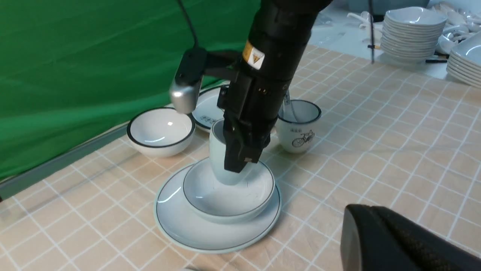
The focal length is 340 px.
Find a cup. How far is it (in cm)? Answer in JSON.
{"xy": [296, 131], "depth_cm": 54.5}
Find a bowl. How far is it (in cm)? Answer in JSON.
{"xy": [161, 128], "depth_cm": 61.3}
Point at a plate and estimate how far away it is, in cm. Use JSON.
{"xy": [206, 237], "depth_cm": 44.8}
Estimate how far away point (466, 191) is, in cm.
51.2
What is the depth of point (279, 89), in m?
0.36
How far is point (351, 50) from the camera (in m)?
0.95
